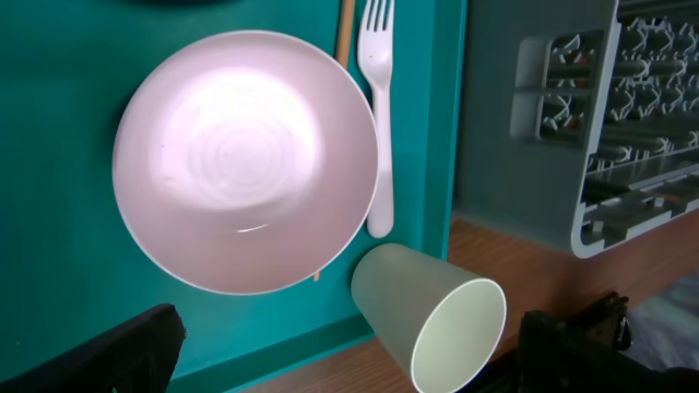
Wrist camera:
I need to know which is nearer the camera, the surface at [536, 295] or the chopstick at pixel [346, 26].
the chopstick at pixel [346, 26]
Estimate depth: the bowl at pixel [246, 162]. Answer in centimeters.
19.7 centimeters
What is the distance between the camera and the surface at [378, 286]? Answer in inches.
9.0 inches
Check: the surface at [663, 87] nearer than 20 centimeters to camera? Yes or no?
no
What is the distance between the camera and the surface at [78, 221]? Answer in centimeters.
16.8 centimeters
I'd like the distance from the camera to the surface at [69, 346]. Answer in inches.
7.2 inches
